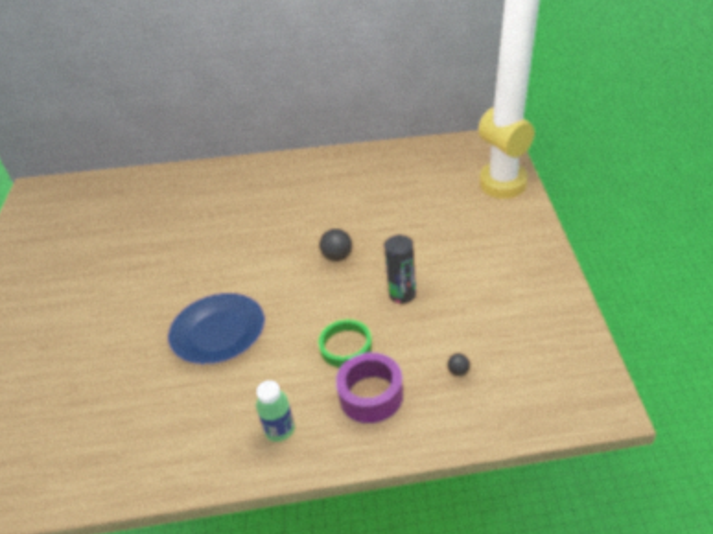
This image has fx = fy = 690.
The can @ (400, 267) is at a depth of 4.0 ft.
From the spot at pixel (393, 376) to the bottle @ (275, 413) it is 0.6 ft.
The camera's distance to the plate @ (216, 328) comes out to 4.2 ft.
